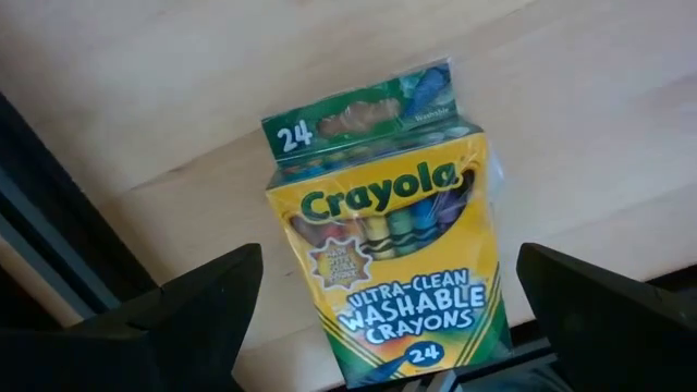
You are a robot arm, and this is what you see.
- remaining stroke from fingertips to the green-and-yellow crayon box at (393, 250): 17 millimeters
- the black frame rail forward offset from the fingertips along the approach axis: 29 millimeters
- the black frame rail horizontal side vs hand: left
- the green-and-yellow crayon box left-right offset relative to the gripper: 5 millimeters right
